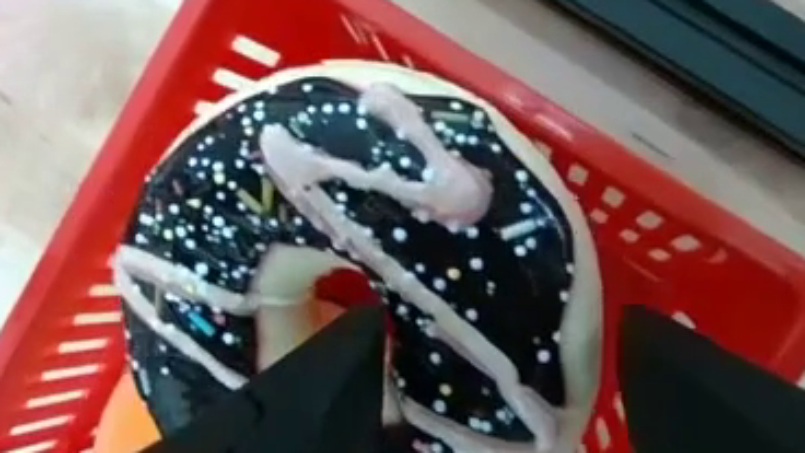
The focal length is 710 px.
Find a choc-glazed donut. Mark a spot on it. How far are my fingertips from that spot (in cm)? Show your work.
Where the fingertips would meet: pixel (505, 334), depth ~ 10.9 cm
Choc-glazed donut: pixel (351, 167), depth ~ 9.8 cm
Forward = object depth - fingertip depth = 9.8 - 10.9 = -1.1 cm
Right of the fingertips ~ -2.2 cm
Down from the fingertips ~ -2.5 cm
Total distance = sqrt(forward**2 + right**2 + down**2) = sqrt((-1.1)**2 + (-2.2)**2 + (-2.5)**2) = 3.5 cm
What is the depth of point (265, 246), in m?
0.11
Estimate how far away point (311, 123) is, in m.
0.10
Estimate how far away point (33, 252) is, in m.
0.20
